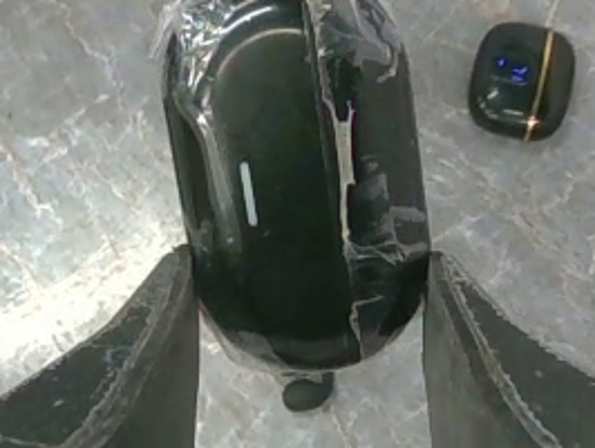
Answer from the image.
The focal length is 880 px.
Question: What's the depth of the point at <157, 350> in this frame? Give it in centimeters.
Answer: 10.5 cm

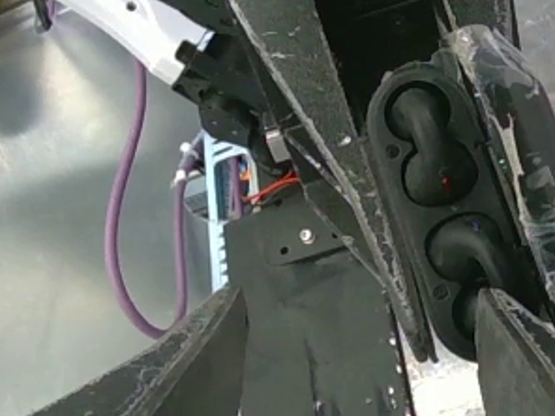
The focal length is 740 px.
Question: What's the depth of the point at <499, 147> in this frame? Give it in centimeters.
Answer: 14.1 cm

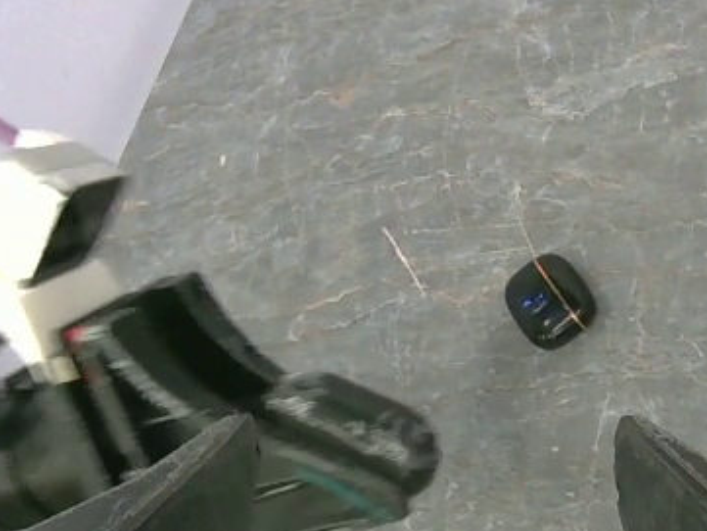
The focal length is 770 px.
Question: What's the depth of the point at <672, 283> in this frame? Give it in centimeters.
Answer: 40.1 cm

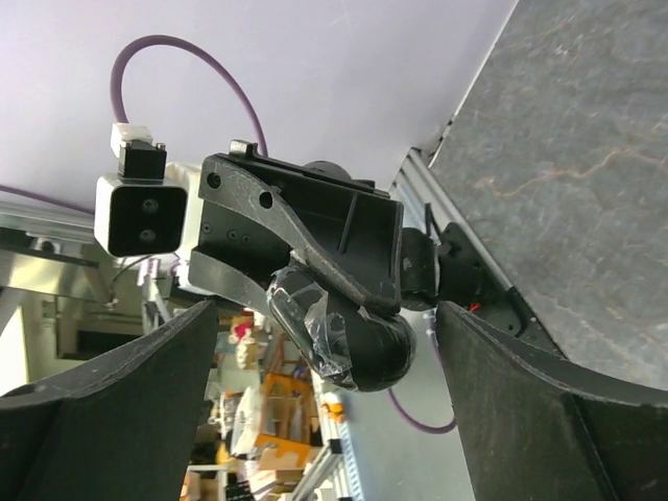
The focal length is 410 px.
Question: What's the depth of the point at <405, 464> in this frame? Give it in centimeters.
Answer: 60.3 cm

